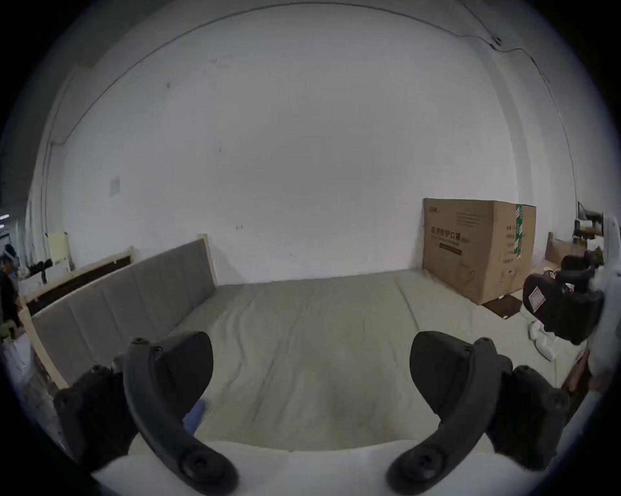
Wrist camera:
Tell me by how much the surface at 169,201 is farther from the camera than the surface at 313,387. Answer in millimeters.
Around 669 mm.
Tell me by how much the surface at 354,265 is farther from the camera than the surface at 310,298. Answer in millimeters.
Around 261 mm.
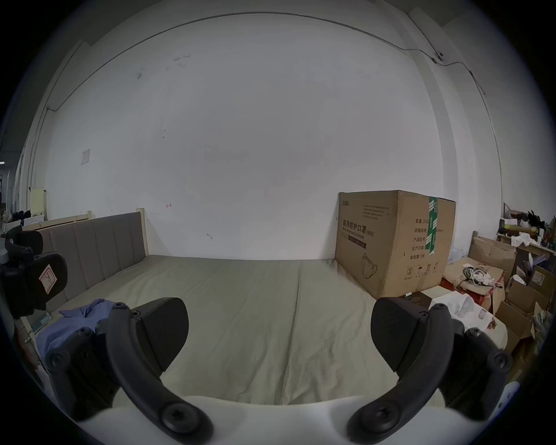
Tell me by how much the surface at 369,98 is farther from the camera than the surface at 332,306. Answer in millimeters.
Around 377 mm.
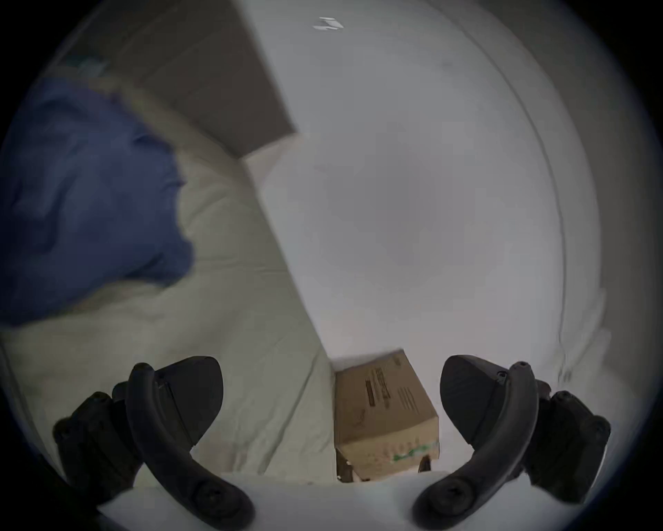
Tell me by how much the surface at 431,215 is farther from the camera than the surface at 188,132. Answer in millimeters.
Around 656 mm.
